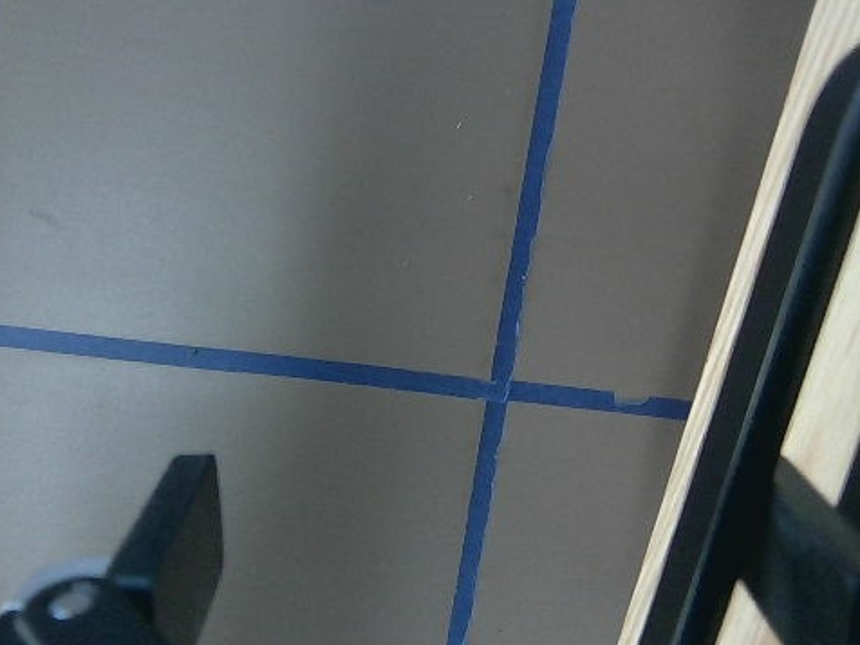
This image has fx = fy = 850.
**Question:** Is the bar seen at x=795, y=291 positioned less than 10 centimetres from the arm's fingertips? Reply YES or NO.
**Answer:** YES

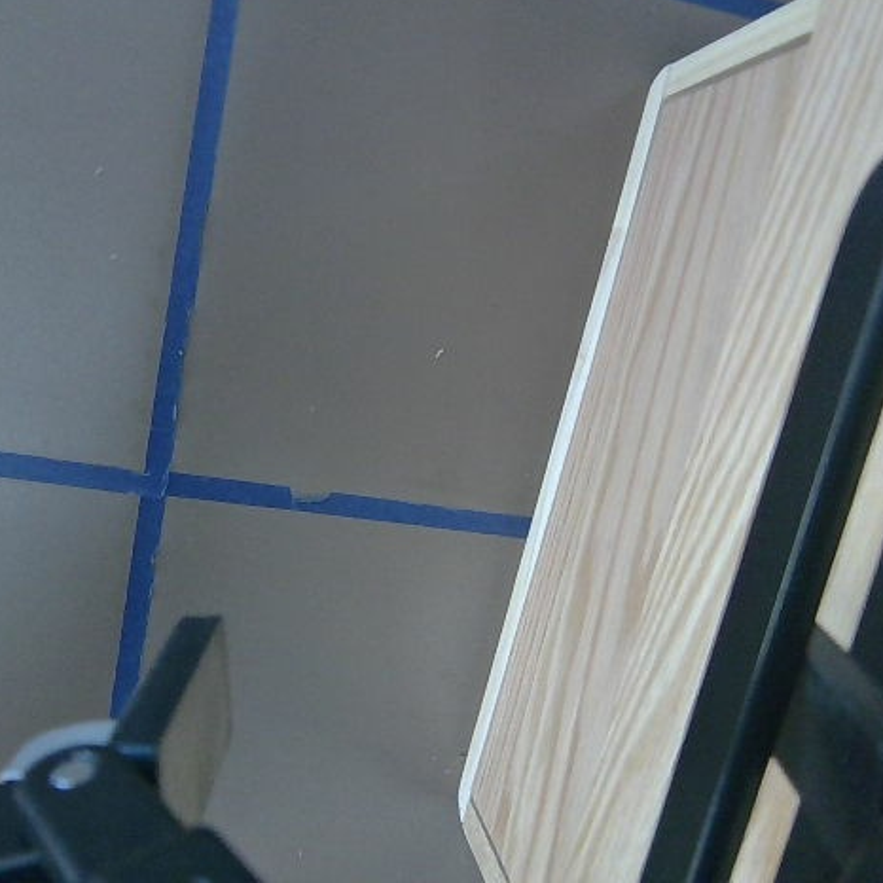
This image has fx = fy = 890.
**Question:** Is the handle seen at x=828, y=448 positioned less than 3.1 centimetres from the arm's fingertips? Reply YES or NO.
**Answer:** NO

